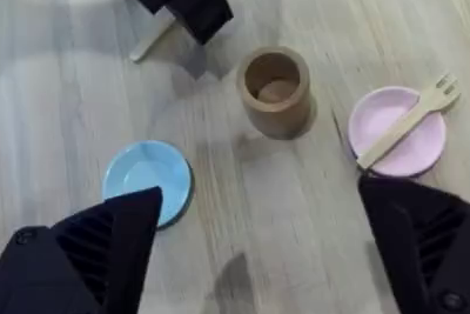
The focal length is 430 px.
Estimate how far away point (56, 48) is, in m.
0.440
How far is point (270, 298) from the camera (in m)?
0.344
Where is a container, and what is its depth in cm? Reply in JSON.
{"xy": [275, 88], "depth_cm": 38.1}
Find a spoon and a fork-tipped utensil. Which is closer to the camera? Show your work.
Spoon: at (154, 39), depth: about 42.5 cm
Fork-tipped utensil: at (408, 122), depth: about 35.6 cm
Compare the depths: 35.6 < 42.5
Closer: fork-tipped utensil
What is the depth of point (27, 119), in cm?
42.0
